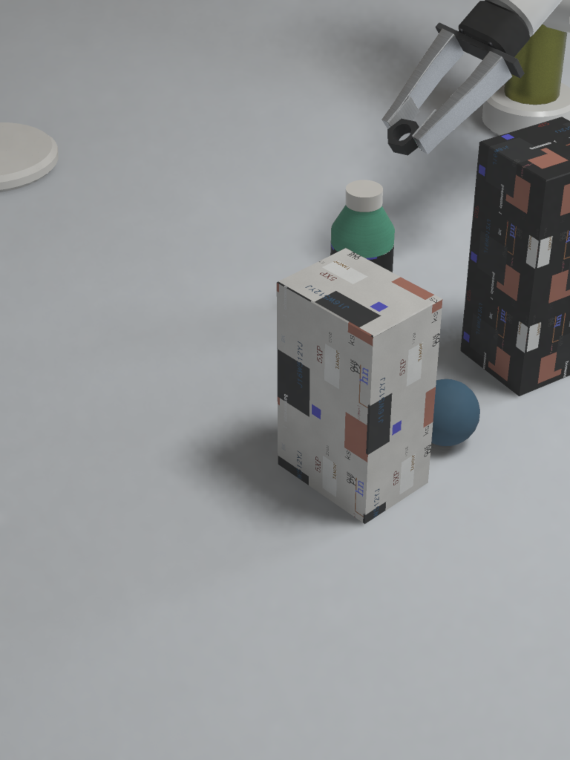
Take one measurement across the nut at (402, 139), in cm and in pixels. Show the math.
Real size ~ 3.0 cm
Edges: (402, 153), (403, 118)
Apparent size = sqrt((403 - 402)**2 + (153 - 118)**2) = 35 px
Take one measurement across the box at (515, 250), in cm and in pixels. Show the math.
Real size ~ 20.3 cm
Edges: (515, 130), (515, 392)
Apparent size = 392 - 130 = 262 px
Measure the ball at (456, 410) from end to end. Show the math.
Real size ~ 4.7 cm
Edges: (454, 445), (459, 381)
Apparent size = sqrt((459 - 454)**2 + (445 - 381)**2) = 64 px
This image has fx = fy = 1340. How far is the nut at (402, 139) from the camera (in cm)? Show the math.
Distance from the camera = focal length * real size / apparent size = 1340 * 3.0 / 35 = 114.9 cm
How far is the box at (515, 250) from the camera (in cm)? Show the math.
Distance from the camera = focal length * real size / apparent size = 1340 * 20.3 / 262 = 103.8 cm
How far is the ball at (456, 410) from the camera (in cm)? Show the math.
Distance from the camera = focal length * real size / apparent size = 1340 * 4.7 / 64 = 98.4 cm
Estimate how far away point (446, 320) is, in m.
1.140
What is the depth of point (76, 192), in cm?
132.7
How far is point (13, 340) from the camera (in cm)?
111.8
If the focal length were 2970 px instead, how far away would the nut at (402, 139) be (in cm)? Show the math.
Distance from the camera = focal length * real size / apparent size = 2970 * 3.0 / 35 = 254.6 cm
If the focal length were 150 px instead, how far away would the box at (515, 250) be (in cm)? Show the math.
Distance from the camera = focal length * real size / apparent size = 150 * 20.3 / 262 = 11.6 cm
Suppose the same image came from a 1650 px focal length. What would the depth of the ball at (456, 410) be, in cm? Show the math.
Distance from the camera = focal length * real size / apparent size = 1650 * 4.7 / 64 = 121.2 cm
